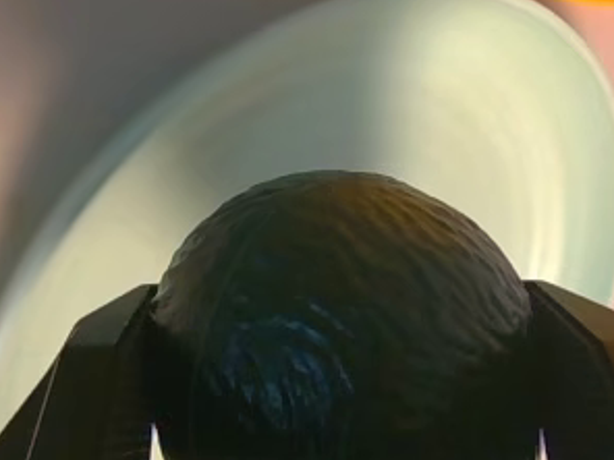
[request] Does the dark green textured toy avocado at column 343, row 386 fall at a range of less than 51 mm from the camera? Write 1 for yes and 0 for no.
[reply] 0
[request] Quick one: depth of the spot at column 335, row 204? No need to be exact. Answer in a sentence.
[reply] I'd say 106 mm.
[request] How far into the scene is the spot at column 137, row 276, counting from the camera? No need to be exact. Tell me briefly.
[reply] Roughly 161 mm from the viewpoint.
